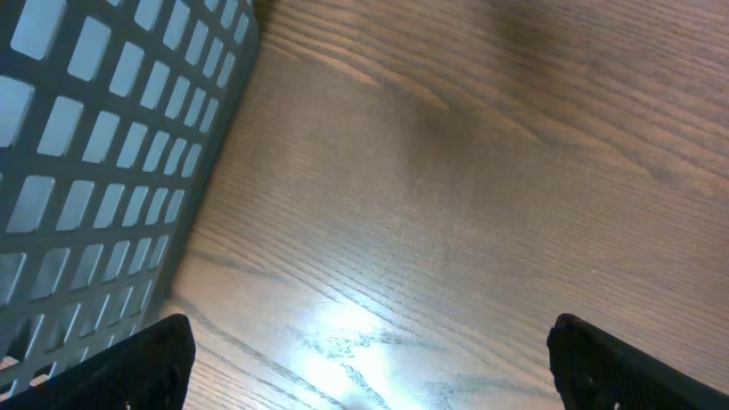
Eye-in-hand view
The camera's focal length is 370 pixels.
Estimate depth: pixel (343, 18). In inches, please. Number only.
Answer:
12.6
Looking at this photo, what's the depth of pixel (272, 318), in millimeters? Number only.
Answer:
313
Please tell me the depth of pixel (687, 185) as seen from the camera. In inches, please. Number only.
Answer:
10.9
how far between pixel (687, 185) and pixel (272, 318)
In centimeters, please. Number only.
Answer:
34.3
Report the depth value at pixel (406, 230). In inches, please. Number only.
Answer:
11.9
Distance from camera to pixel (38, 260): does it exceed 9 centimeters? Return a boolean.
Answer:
True
